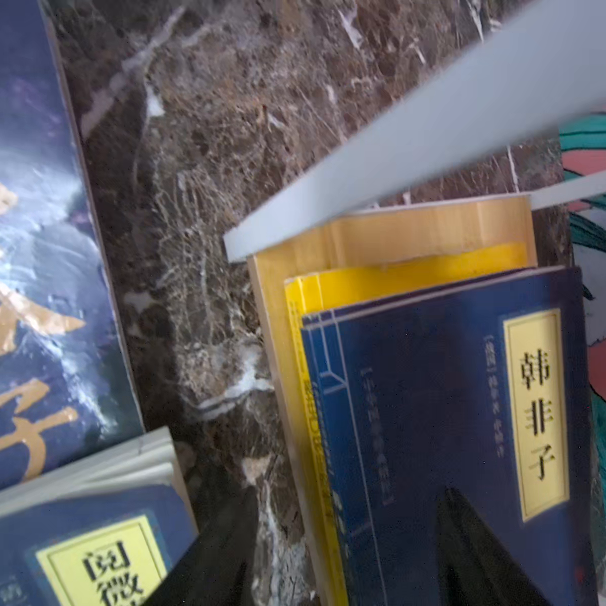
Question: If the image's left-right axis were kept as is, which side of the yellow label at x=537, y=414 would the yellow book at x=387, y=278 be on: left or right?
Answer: Left.

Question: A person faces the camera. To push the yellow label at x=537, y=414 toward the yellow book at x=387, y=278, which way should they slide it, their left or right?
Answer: Right.

